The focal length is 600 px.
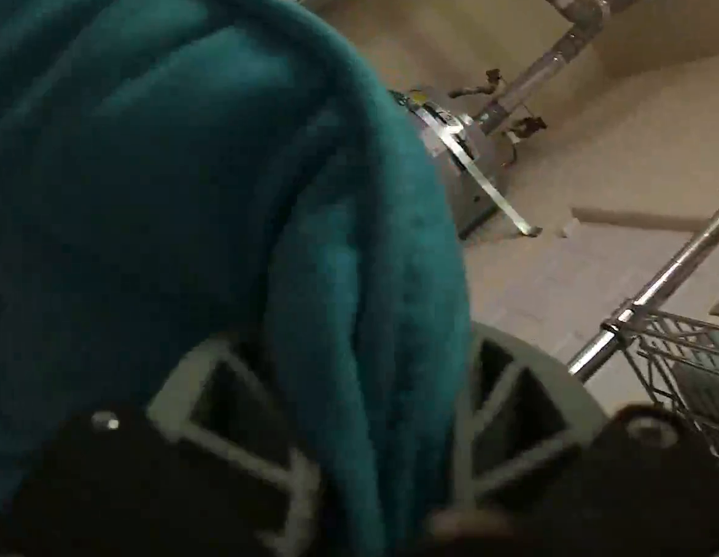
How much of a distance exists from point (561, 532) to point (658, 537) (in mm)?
10

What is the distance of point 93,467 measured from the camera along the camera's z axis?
7.4 cm

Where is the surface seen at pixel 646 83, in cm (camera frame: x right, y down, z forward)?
(140.9, -91.3, 270.2)

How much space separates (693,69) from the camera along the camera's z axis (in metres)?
2.490

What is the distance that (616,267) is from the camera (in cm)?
172.1

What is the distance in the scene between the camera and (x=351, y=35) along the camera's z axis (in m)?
2.670

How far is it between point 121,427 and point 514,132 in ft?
9.037

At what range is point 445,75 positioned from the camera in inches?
111.59

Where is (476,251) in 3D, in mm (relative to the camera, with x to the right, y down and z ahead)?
(463, -94, 2385)

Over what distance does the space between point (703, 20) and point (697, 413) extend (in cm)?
240.7

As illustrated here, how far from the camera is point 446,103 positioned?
2.407m

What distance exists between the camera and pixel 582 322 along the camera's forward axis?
1621 millimetres

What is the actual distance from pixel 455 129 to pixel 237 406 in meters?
2.330

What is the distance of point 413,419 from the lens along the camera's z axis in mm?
90

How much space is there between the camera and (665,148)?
2050mm

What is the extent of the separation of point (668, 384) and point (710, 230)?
6.76 inches

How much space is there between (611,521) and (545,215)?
230.0 cm

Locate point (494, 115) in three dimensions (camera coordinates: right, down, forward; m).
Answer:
(0.597, -0.700, 2.530)
